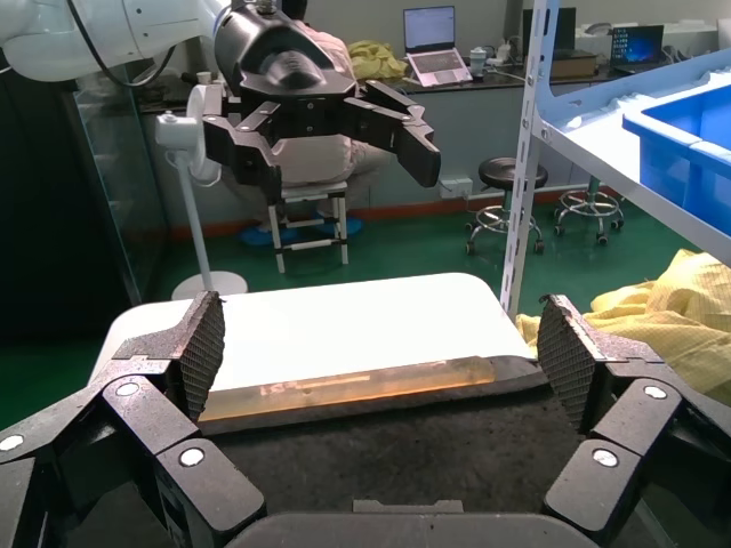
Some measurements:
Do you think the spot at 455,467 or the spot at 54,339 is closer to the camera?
the spot at 455,467

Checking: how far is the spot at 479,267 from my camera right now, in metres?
2.43m

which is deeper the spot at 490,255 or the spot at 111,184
the spot at 490,255

